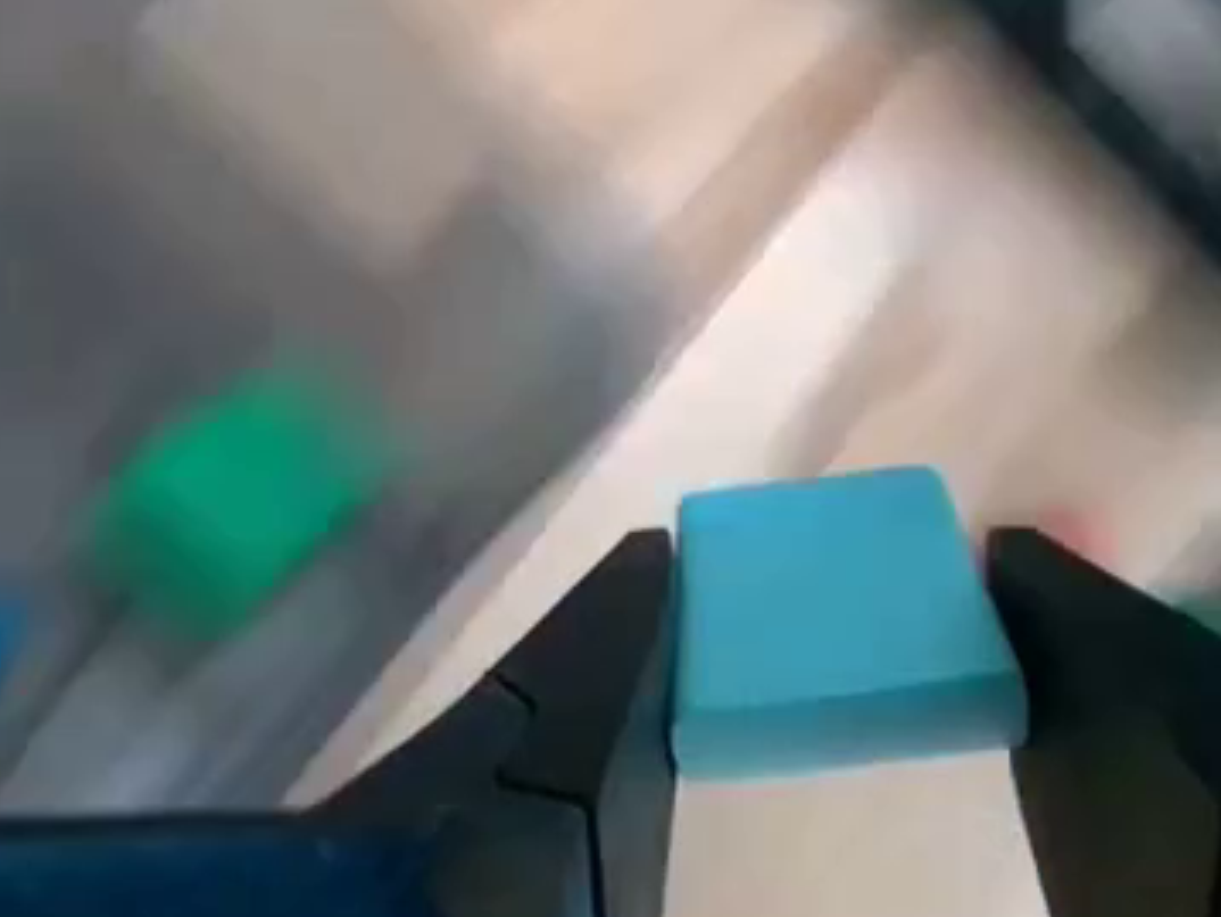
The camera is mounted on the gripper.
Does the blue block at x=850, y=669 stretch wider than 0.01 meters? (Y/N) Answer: Y
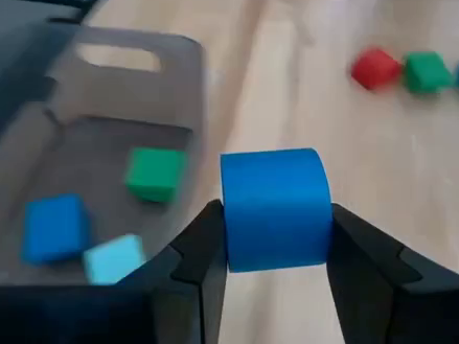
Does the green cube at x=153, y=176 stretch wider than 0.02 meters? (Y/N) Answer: Y
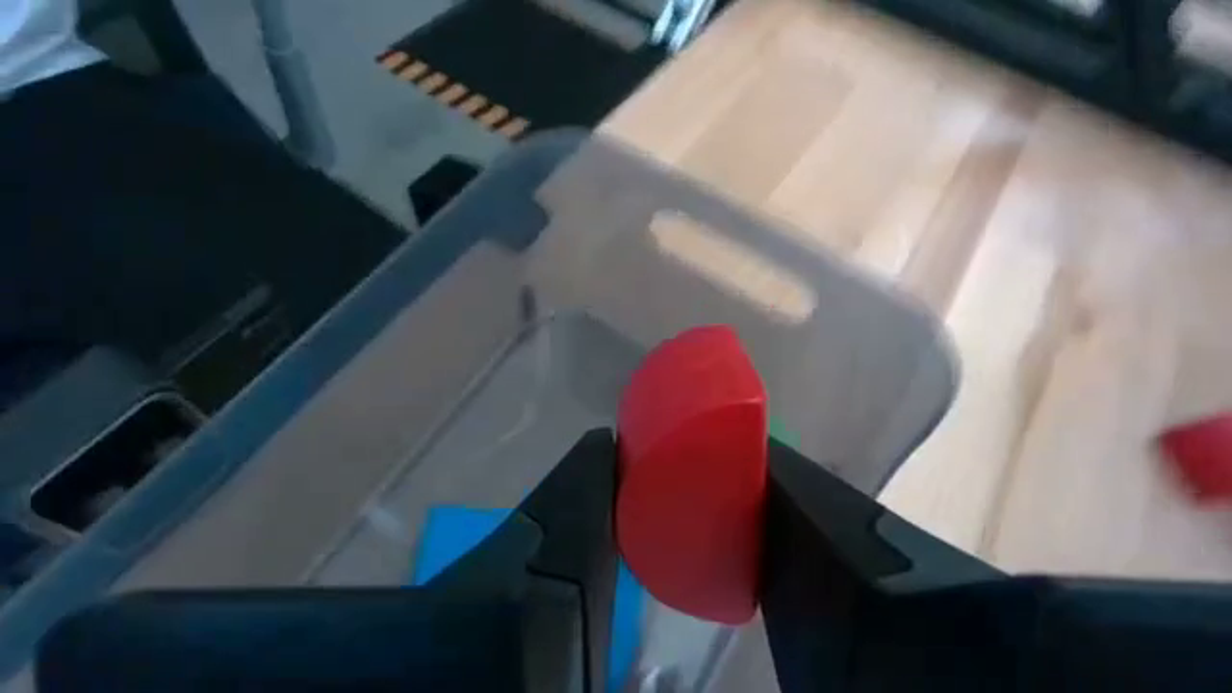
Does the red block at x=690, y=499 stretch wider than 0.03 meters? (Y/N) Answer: N
